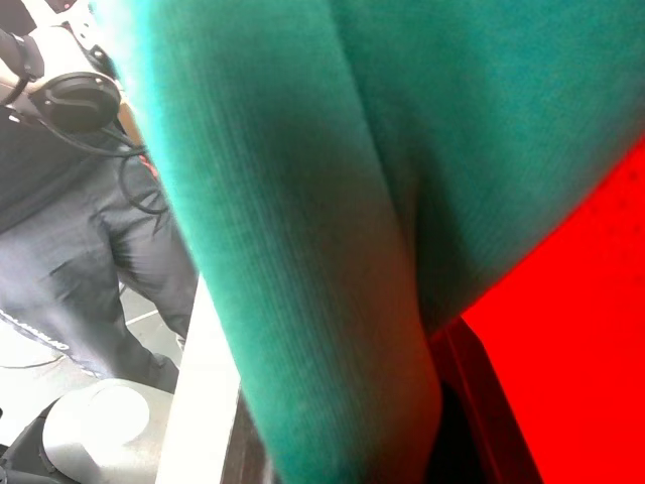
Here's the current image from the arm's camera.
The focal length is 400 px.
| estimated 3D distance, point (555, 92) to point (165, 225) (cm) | 77.1 |
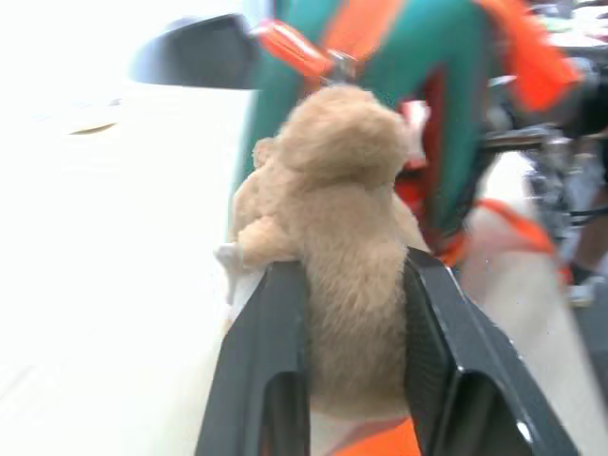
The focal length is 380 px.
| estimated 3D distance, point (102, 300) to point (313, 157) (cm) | 34.0 |
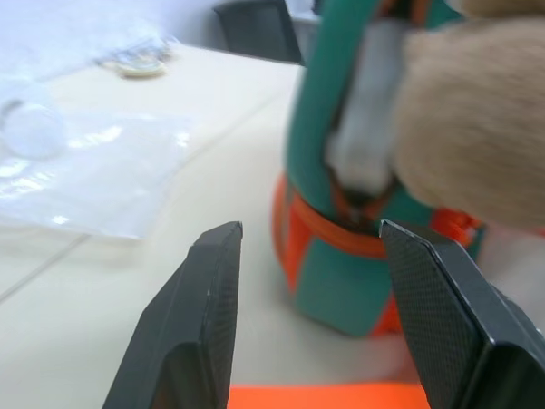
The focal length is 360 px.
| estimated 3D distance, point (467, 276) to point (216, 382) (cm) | 5.0 |
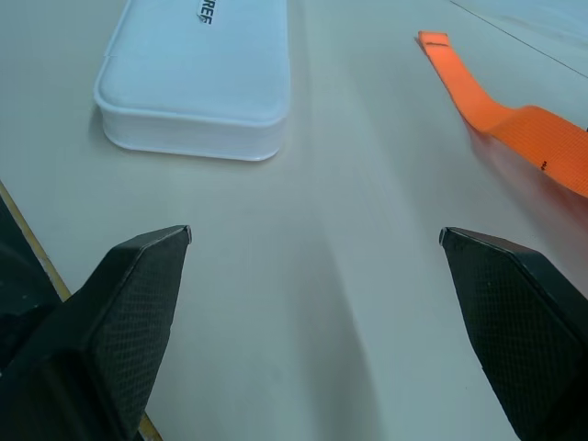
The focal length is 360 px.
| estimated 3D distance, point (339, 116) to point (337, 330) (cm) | 12.4 |
